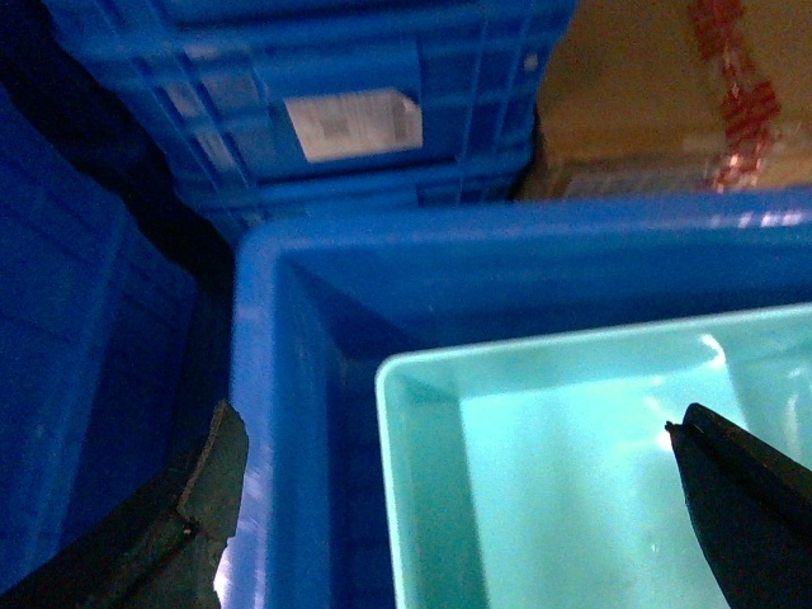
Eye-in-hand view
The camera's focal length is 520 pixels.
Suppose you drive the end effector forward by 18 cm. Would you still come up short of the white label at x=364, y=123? Yes
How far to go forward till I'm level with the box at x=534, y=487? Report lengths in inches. About 6.3 in
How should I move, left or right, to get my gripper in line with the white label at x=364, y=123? Left
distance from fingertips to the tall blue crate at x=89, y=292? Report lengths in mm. About 404 mm
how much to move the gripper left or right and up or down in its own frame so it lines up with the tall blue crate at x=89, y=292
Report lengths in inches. Left 10.4 in, down 4.7 in
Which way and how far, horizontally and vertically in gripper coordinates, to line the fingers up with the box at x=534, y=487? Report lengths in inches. Right 2.8 in, down 8.0 in
